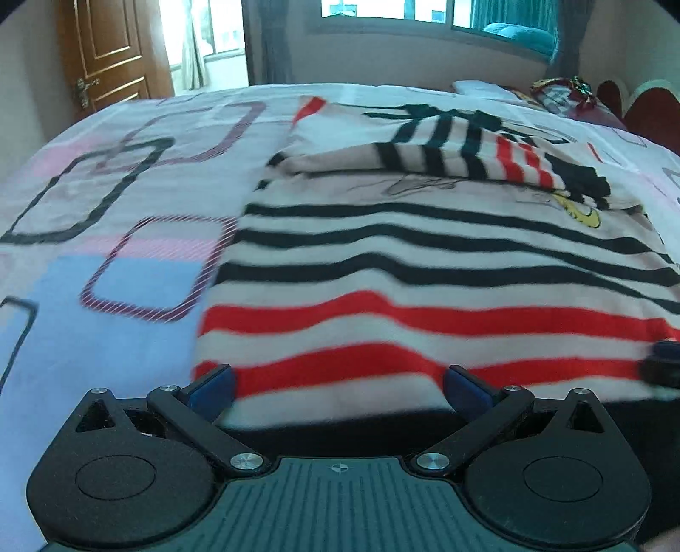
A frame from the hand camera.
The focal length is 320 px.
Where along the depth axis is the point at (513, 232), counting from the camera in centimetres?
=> 20.9
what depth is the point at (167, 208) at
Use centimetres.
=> 24.6
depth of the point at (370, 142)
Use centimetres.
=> 24.8
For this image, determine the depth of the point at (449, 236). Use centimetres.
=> 20.2
